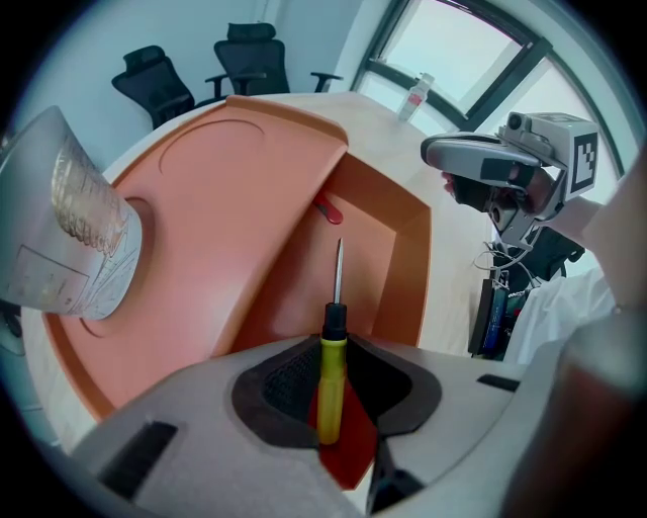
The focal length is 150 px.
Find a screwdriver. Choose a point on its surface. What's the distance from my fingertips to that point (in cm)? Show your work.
Where the fingertips would meet: pixel (338, 329), depth ≈ 11.0 cm
Screwdriver: pixel (332, 349), depth ≈ 9.4 cm
Ahead = object depth − fingertip depth = 9.4 − 11.0 = -1.6 cm
Right of the fingertips ≈ -0.5 cm
Down from the fingertips ≈ 0.7 cm
Straight-line distance = √(ahead² + right² + down²) = √((-1.6)² + (-0.5)² + 0.7²) = 1.8 cm
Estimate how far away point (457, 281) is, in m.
0.197
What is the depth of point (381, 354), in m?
0.077
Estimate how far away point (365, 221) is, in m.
0.171
